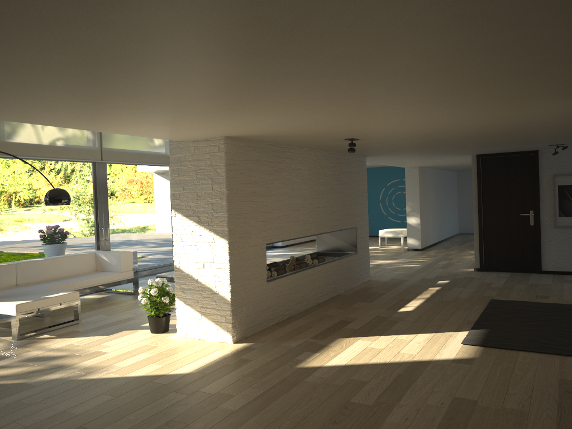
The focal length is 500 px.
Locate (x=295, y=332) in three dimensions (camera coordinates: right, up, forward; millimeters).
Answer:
(99, -1251, 4997)

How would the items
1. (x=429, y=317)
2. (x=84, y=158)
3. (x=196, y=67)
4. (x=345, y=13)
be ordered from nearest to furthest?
(x=345, y=13) < (x=196, y=67) < (x=429, y=317) < (x=84, y=158)

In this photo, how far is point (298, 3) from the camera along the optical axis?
1.51 meters

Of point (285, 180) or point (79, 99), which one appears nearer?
point (79, 99)

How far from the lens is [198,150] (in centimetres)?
478

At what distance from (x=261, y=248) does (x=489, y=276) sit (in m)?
4.37

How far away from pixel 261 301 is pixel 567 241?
527 centimetres

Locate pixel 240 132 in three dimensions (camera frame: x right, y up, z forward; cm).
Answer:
(-41, 67, 441)

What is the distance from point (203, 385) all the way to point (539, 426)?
221cm

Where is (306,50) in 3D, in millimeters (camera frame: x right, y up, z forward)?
(83, 639, 2008)

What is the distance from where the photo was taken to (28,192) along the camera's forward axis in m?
7.26

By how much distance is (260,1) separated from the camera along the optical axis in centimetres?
149

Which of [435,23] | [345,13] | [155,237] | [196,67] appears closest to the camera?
[345,13]

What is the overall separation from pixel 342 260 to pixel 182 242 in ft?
9.04

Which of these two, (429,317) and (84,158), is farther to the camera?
(84,158)

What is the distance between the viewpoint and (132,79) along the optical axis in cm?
236

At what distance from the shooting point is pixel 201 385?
12.0ft

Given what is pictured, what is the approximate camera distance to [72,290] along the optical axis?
21.1ft

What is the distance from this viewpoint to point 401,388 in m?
3.45

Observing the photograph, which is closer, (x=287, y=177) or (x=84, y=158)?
(x=287, y=177)

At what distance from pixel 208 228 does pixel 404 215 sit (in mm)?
11244

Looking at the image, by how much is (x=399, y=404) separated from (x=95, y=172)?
6671 millimetres

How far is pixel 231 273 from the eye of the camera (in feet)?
15.3
